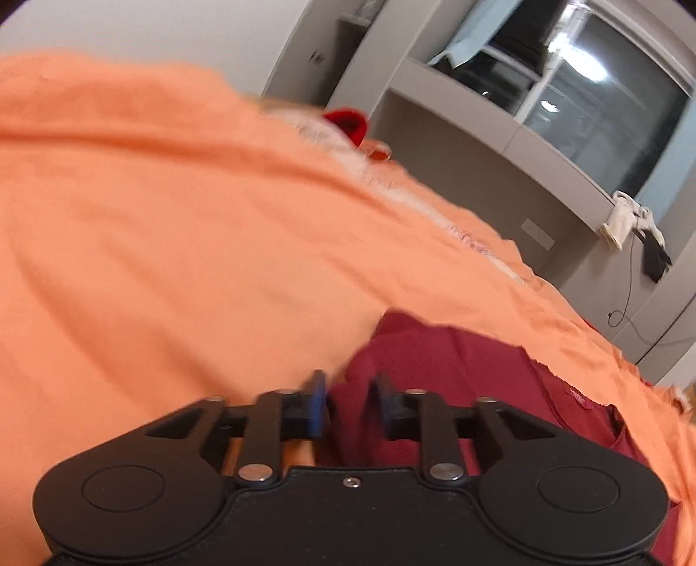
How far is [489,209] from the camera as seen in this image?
192.8 centimetres

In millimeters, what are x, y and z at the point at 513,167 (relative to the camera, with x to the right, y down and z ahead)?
(1000, -834, 1757)

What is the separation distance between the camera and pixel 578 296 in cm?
141.0

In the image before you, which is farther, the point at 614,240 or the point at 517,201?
the point at 517,201

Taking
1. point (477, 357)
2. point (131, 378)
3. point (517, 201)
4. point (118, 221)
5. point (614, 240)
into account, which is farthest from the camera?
point (517, 201)

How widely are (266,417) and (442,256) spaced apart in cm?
32.4

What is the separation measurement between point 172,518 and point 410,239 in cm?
34.2

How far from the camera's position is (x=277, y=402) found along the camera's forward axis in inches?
3.77

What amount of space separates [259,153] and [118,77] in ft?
0.672

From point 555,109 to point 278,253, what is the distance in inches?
98.05

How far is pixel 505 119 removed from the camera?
127.4cm

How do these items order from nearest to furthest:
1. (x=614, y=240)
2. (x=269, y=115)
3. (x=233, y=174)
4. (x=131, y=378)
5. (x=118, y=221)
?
(x=131, y=378)
(x=118, y=221)
(x=233, y=174)
(x=269, y=115)
(x=614, y=240)

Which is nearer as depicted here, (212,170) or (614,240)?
(212,170)

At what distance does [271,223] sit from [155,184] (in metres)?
0.103

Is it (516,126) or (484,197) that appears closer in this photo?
(516,126)

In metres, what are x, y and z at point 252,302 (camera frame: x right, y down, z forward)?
(-0.057, 0.001, 0.178)

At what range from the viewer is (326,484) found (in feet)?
0.194

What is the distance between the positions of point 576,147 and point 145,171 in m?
2.563

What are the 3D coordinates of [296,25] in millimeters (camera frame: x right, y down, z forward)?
(-303, -1458, 1250)

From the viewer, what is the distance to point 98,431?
0.262 feet

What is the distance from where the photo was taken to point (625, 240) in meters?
1.193

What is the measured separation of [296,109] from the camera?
79.6cm

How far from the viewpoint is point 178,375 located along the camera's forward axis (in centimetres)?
12.0
